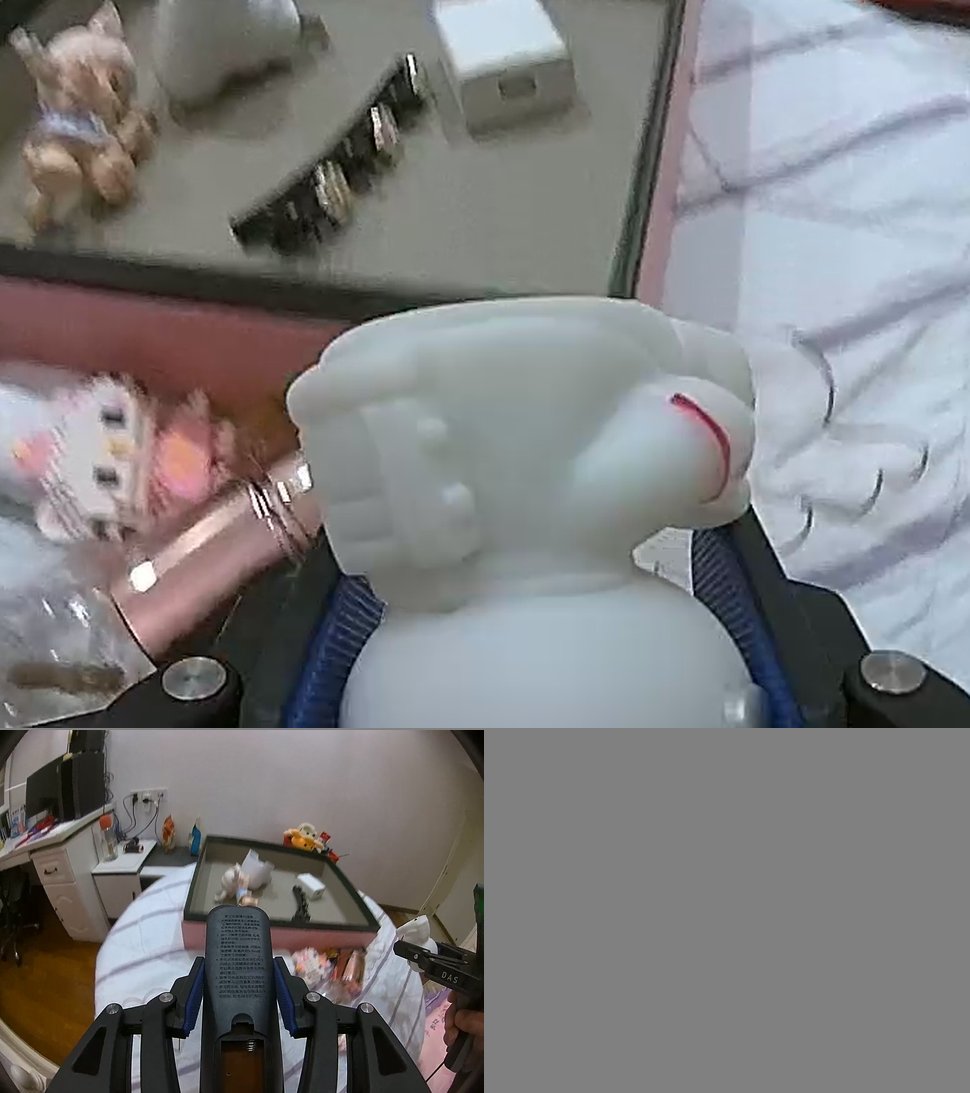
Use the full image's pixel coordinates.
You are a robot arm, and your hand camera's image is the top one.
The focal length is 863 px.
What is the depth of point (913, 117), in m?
0.28
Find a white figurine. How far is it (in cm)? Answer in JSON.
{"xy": [539, 559], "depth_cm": 8.2}
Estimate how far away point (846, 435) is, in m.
0.20
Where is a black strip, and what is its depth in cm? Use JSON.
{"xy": [337, 168], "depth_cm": 26.5}
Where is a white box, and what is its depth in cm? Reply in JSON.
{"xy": [504, 56], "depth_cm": 27.9}
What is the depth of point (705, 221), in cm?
25.9
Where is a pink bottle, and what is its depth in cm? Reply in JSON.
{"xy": [211, 559], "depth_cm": 15.8}
